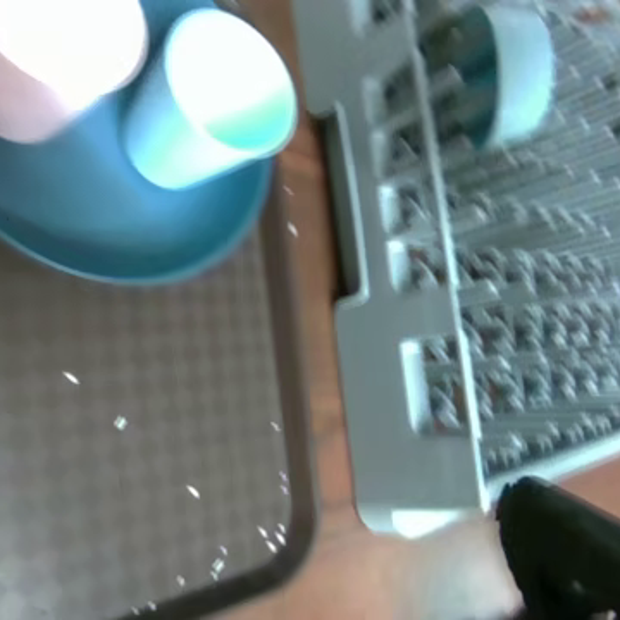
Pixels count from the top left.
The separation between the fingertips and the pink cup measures 21.0 centimetres.
